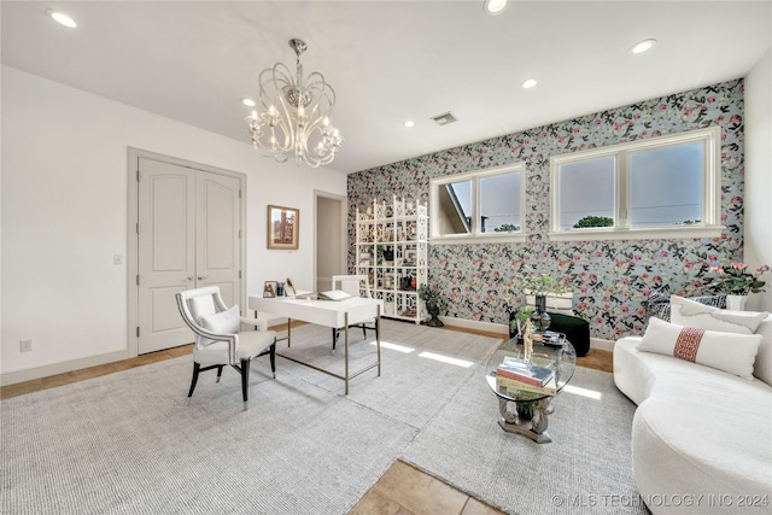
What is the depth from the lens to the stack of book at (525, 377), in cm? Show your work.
Edge pixels: (494, 371), (556, 391)
Real size across the line of sight ≈ 39.7 cm
Size in the image = sqrt((556 - 494)^2 + (391 - 371)^2) = 65 px
Focal length ≈ 280 px
Distance = focal length * real size / size in the image = 280 * 39.7 / 65 = 171.0 cm
